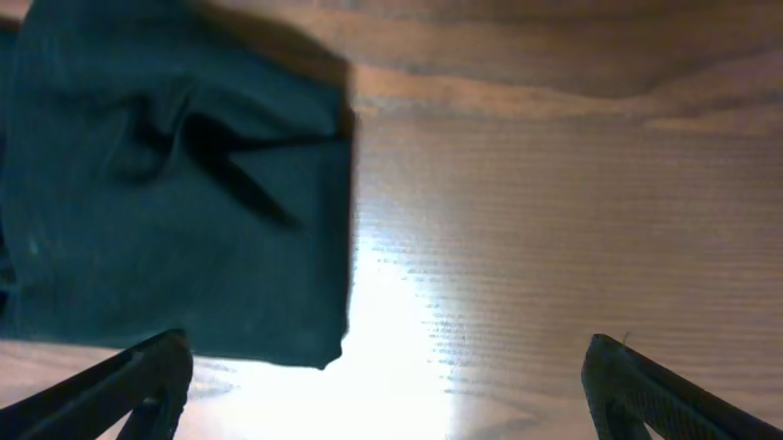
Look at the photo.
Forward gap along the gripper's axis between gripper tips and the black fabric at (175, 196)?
11.2 centimetres.
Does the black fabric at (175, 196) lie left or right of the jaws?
That's left.
